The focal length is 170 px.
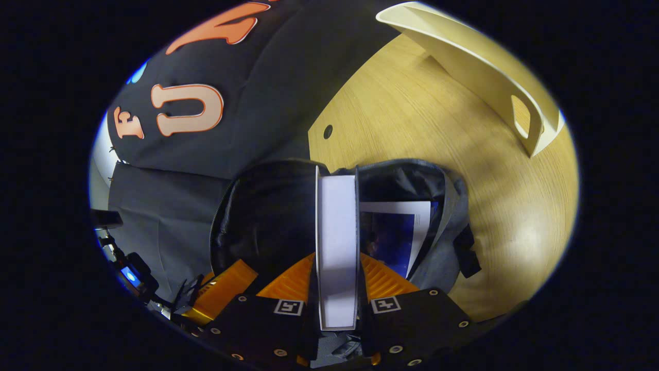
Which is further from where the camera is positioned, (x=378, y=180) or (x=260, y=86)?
(x=260, y=86)

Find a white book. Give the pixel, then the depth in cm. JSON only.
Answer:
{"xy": [337, 242], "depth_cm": 12.1}

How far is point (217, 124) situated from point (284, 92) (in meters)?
0.300

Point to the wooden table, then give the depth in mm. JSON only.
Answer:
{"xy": [437, 129], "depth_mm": 223}

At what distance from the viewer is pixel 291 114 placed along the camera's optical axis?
1.871ft

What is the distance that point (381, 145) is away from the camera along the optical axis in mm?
338

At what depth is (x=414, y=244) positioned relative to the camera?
0.211 metres

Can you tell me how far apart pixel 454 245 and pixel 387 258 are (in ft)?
0.395

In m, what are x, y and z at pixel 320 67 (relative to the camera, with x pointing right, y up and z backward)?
(-0.035, 0.437, -0.383)

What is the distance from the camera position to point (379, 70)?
343 millimetres

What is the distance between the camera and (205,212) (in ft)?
2.253

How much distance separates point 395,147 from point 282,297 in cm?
32.7

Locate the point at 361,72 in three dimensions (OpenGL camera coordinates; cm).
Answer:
(10.0, 44.2, -41.1)

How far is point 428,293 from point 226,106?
682mm

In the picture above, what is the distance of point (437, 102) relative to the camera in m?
0.214

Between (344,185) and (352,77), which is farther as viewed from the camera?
(352,77)

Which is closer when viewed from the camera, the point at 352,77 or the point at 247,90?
the point at 247,90

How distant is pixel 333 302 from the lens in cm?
10.4

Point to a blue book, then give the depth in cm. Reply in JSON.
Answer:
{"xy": [394, 232], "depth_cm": 24.7}

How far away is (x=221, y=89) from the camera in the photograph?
344mm

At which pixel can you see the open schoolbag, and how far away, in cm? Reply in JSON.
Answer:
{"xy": [448, 247], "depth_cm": 17.0}
